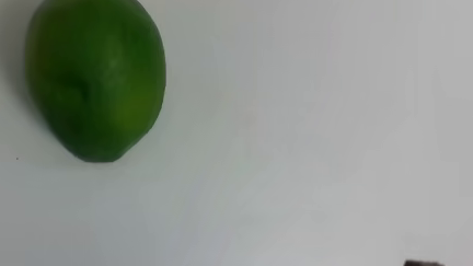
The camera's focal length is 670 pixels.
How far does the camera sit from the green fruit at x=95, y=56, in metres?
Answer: 0.286 metres
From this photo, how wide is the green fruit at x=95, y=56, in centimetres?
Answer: 7.4 centimetres
